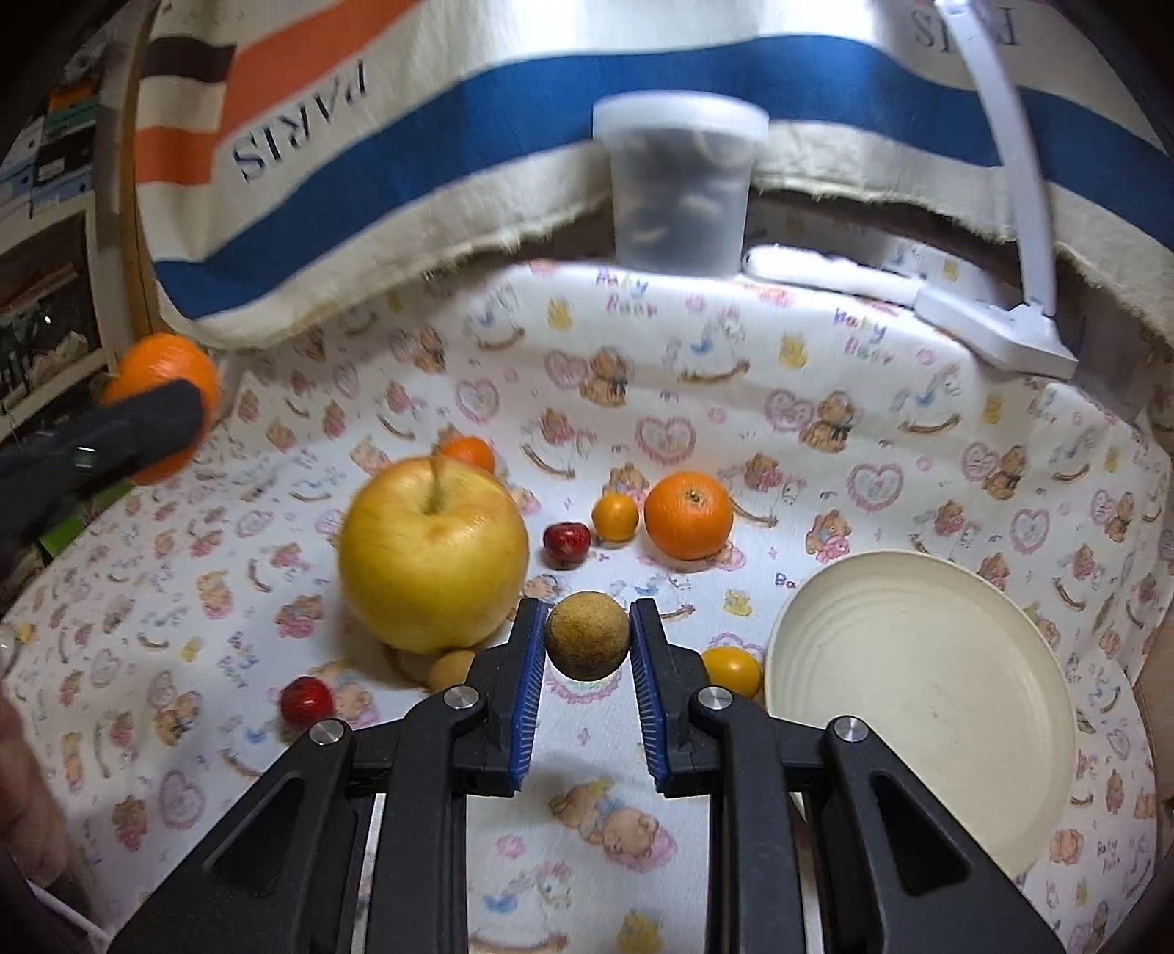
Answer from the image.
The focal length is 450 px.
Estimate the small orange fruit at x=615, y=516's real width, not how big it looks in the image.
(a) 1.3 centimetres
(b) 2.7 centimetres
(b)
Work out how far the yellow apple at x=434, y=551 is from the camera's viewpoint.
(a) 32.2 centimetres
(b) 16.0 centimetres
(b)
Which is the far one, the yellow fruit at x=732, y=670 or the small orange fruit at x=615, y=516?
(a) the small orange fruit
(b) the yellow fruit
(a)
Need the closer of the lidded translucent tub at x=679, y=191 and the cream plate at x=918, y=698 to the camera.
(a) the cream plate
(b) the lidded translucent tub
(a)
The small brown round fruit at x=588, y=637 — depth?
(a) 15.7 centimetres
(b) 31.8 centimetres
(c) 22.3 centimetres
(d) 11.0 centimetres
(d)
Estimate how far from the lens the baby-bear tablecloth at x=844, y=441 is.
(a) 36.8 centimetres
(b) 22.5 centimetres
(b)
